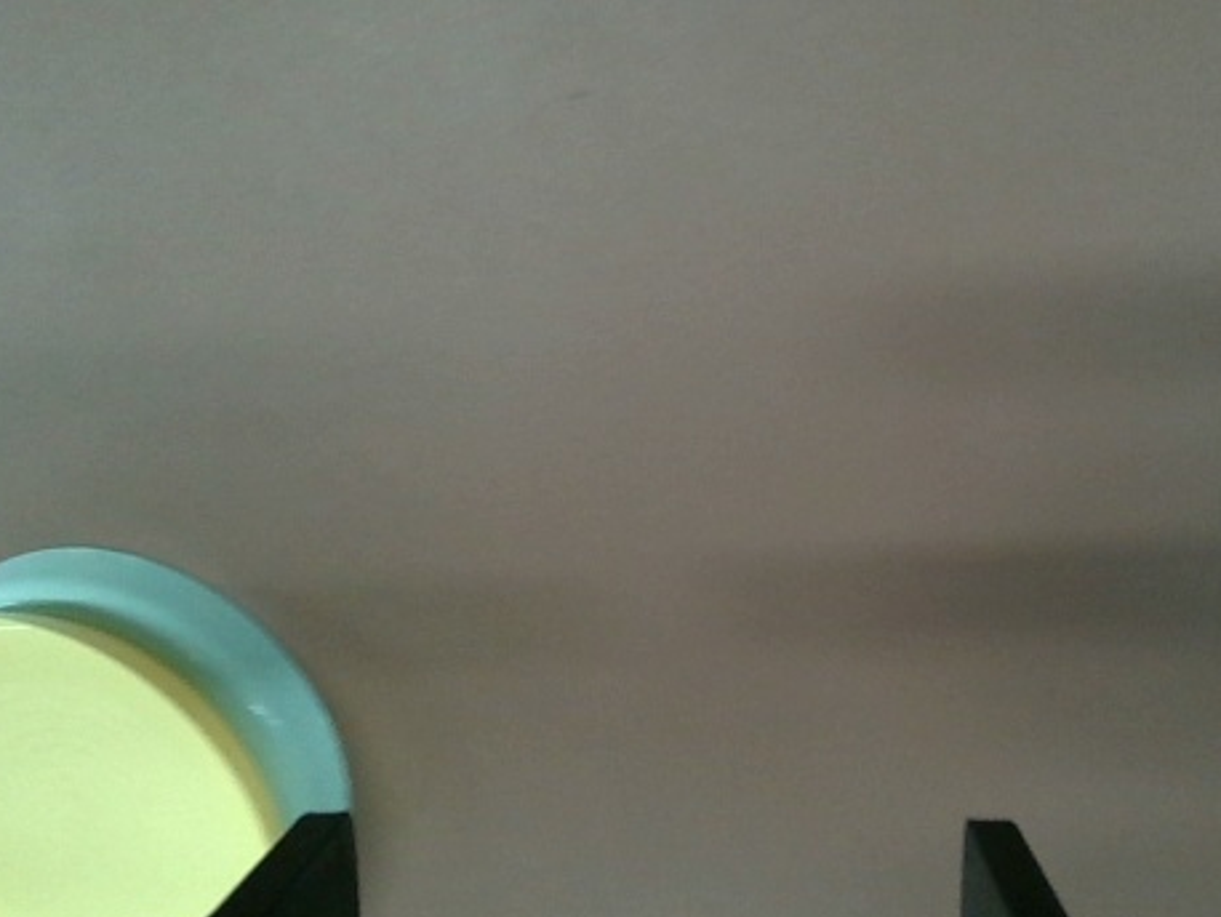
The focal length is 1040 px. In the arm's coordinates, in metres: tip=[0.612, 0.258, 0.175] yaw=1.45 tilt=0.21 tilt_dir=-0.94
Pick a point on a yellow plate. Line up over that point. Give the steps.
Yellow plate: at (73, 811)
Where the gripper would land: (784, 518)
Offset right in the image: about -0.261 m
Offset up in the image: about -0.116 m
Image right, in the arm's axes = (cos(yaw), sin(yaw)) = (cos(1.45), sin(1.45)) = (0.121, 0.993)
Image up, in the arm's axes = (-sin(yaw), cos(yaw)) = (-0.993, 0.121)
Move = offset right * image right + offset up * image up = -0.261 * (0.121, 0.993) + (-0.116) * (-0.993, 0.121) = (0.084, -0.273) m
Target = tip + move = (0.612, 0.258) + (0.084, -0.273) = (0.696, -0.015) m
Length of the move = sqrt(0.084^2 + (-0.273)^2) = 0.286 m
Lined up to begin with (within 0.02 m)? 0.286 >= 0.02, so no
